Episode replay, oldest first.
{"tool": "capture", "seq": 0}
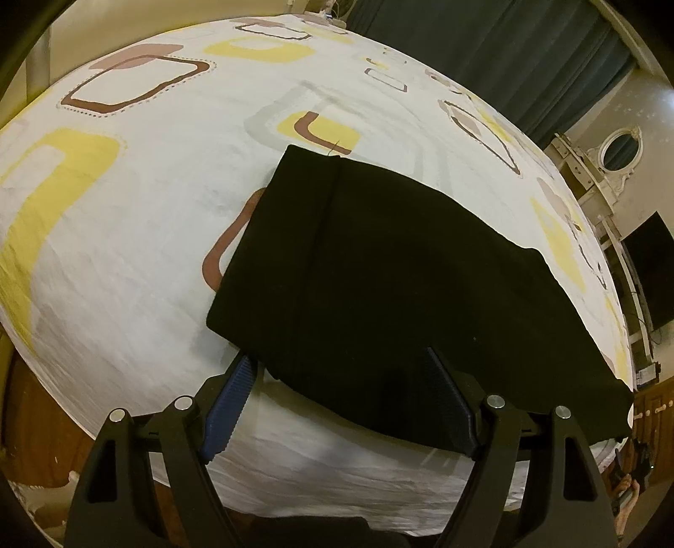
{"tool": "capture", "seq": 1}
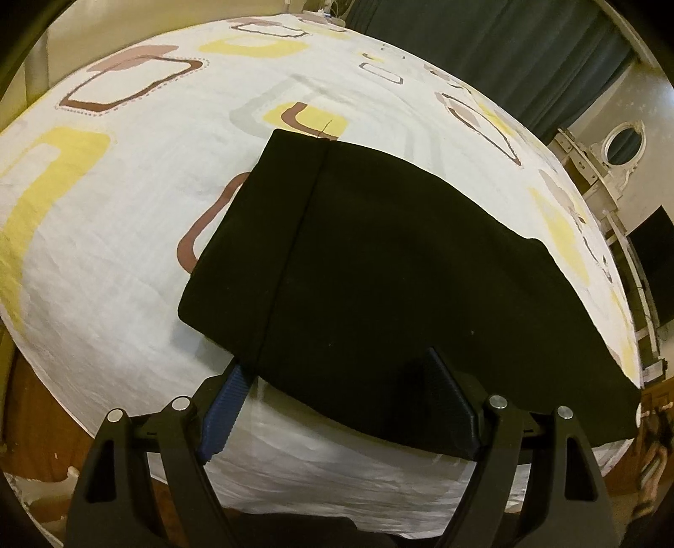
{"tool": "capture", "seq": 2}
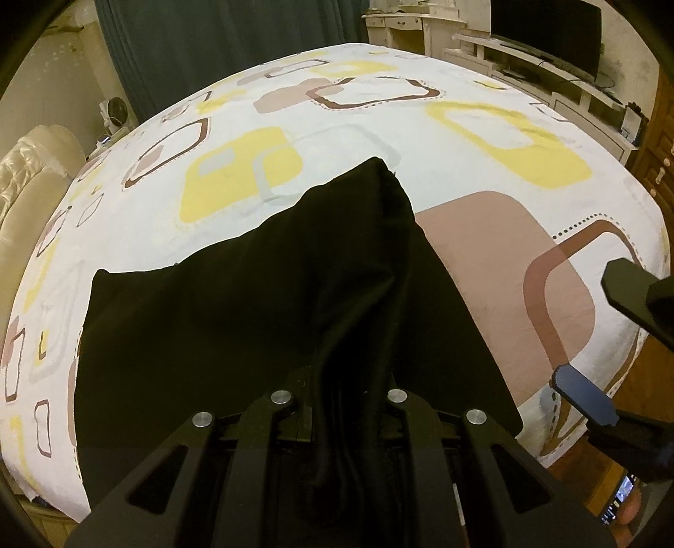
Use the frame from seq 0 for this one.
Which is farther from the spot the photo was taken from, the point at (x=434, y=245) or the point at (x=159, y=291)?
The point at (x=434, y=245).
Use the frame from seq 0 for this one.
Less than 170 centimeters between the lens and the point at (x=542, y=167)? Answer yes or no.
Yes.
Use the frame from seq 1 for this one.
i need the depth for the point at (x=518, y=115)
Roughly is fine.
Roughly 192 centimeters.
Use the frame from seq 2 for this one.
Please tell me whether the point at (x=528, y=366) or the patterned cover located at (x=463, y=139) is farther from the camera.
The patterned cover located at (x=463, y=139).
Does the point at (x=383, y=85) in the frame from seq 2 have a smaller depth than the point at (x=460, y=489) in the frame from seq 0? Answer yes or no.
No.
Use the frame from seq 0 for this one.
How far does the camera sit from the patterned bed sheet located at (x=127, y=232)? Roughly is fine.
Roughly 13 centimeters.
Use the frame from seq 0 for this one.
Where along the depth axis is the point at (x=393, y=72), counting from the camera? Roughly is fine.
Roughly 54 centimeters.
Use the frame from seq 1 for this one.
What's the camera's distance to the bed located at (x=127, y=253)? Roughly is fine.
Roughly 12 centimeters.
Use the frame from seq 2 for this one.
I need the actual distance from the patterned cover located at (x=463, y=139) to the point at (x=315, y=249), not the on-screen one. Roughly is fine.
Roughly 30 centimeters.
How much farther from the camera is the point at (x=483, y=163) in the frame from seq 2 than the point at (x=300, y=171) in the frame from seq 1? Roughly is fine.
9 centimeters.
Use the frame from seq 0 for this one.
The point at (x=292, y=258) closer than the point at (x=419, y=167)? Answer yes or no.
Yes.
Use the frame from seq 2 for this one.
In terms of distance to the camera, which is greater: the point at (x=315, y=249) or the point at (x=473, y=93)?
The point at (x=473, y=93).
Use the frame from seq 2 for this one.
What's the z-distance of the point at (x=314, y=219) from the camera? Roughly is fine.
Roughly 12 centimeters.
